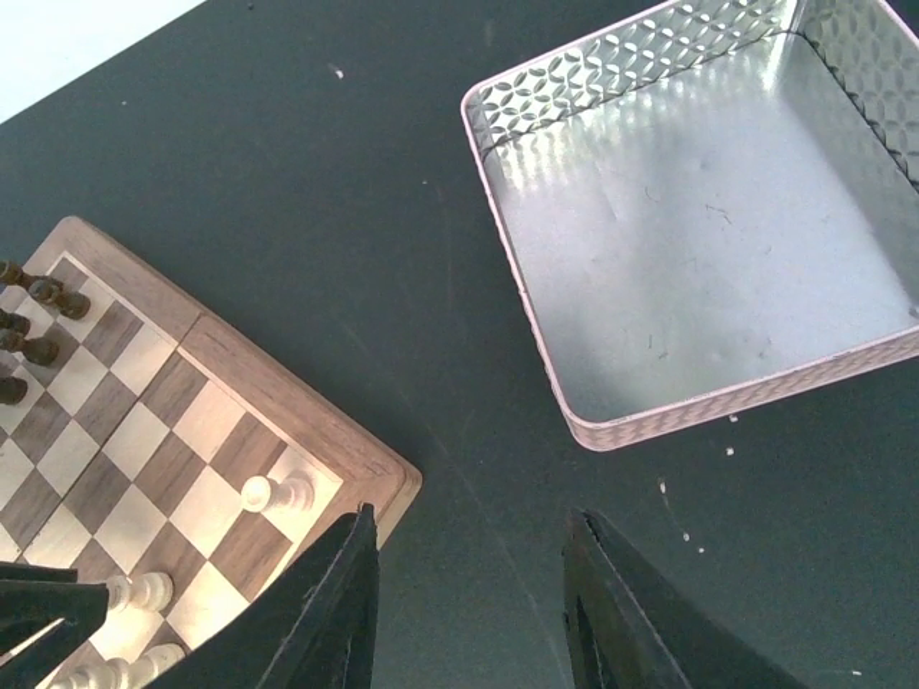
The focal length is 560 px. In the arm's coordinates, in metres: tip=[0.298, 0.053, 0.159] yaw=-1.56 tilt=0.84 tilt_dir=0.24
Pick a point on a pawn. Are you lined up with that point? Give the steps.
Pawn: at (46, 293)
Going straight down, the gripper lands at: (557, 550)
Error right in the image ≈ -0.270 m
Error up in the image ≈ 0.132 m
Image right, in the arm's axes = (cos(yaw), sin(yaw)) = (cos(-1.56), sin(-1.56)) = (0.011, -1.000)
Image up, in the arm's axes = (-sin(yaw), cos(yaw)) = (1.000, 0.011)
Move = error right · image right + error up · image up = -0.270 · (0.011, -1.000) + 0.132 · (1.000, 0.011) = (0.129, 0.271) m
Goal = tip + move = (0.298, 0.053) + (0.129, 0.271) = (0.427, 0.324) m
Length of the move = √(0.129² + 0.271²) = 0.300 m
Lined up (within 0.02 m)? 0.300 ≥ 0.02, so no
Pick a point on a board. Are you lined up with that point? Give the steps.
Board: at (135, 438)
Going straight down, the gripper lands at: (557, 550)
Error right in the image ≈ -0.201 m
Error up in the image ≈ 0.051 m
Image right, in the arm's axes = (cos(yaw), sin(yaw)) = (cos(-1.56), sin(-1.56)) = (0.011, -1.000)
Image up, in the arm's axes = (-sin(yaw), cos(yaw)) = (1.000, 0.011)
Move = error right · image right + error up · image up = -0.201 · (0.011, -1.000) + 0.051 · (1.000, 0.011) = (0.049, 0.202) m
Goal = tip + move = (0.298, 0.053) + (0.049, 0.202) = (0.347, 0.255) m
Length of the move = √(0.049² + 0.202²) = 0.208 m
Lined up (within 0.02 m)? 0.208 ≥ 0.02, so no
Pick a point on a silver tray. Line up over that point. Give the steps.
Silver tray: at (700, 171)
Going straight down, the gripper lands at: (557, 550)
Error right in the image ≈ 0.078 m
Error up in the image ≈ 0.170 m
Image right, in the arm's axes = (cos(yaw), sin(yaw)) = (cos(-1.56), sin(-1.56)) = (0.011, -1.000)
Image up, in the arm's axes = (-sin(yaw), cos(yaw)) = (1.000, 0.011)
Move = error right · image right + error up · image up = 0.078 · (0.011, -1.000) + 0.170 · (1.000, 0.011) = (0.171, -0.076) m
Goal = tip + move = (0.298, 0.053) + (0.171, -0.076) = (0.469, -0.023) m
Length of the move = √(0.171² + (-0.076)²) = 0.187 m
Lined up before the move (within 0.02 m)? 0.187 ≥ 0.02, so no
